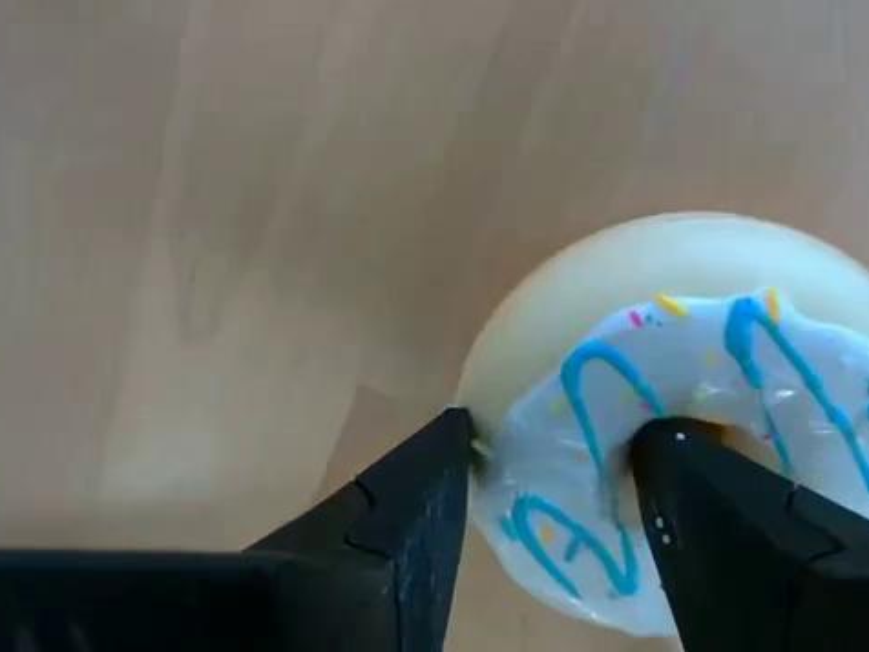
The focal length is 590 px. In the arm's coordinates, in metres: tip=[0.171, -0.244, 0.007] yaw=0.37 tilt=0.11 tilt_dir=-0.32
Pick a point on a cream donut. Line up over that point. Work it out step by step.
Cream donut: pixel (712, 415)
Going straight down, the gripper lands at: (532, 431)
Error right in the picture ≈ 0.026 m
Error up in the picture ≈ 0.011 m
Picture right, in the arm's axes = (cos(yaw), sin(yaw)) = (cos(0.37), sin(0.37)) = (0.932, 0.362)
Picture up, in the arm's axes = (-sin(yaw), cos(yaw)) = (-0.362, 0.932)
Move = error right × picture right + error up × picture up = 0.026 × (0.932, 0.362) + 0.011 × (-0.362, 0.932) = (0.020, 0.020) m
Target = tip + move = (0.171, -0.244) + (0.020, 0.020) = (0.191, -0.224) m
Length of the move = √(0.020² + 0.020²) = 0.028 m
Lined up before moving (within 0.02 m)? 0.028 ≥ 0.02, so no
